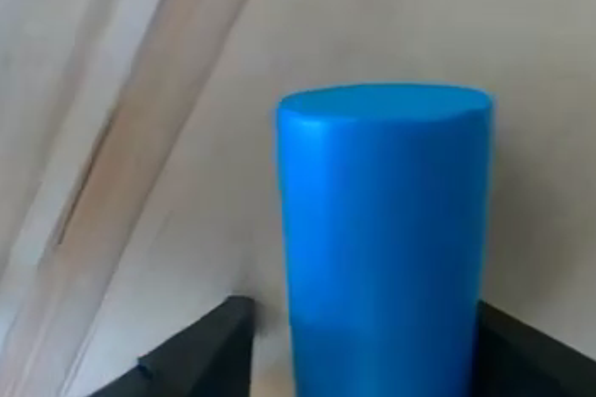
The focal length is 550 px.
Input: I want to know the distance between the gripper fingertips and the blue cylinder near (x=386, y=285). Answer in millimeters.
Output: 35 mm
